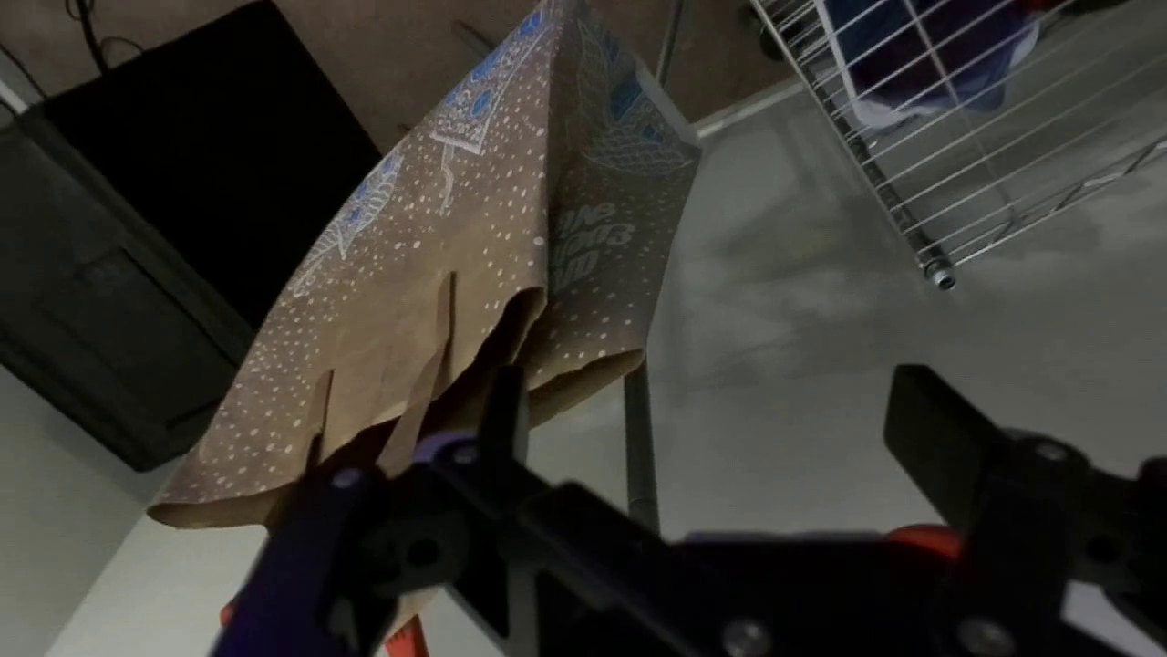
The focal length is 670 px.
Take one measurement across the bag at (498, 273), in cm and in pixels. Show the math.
Physical size ≈ 39.0 cm
Edge pixels: (249, 523), (669, 102)
Size in pixels = √((669 − 249)² + (523 − 102)²) = 595 px
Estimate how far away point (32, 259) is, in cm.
115.4
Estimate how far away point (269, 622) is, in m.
0.08
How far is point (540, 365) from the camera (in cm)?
32.0
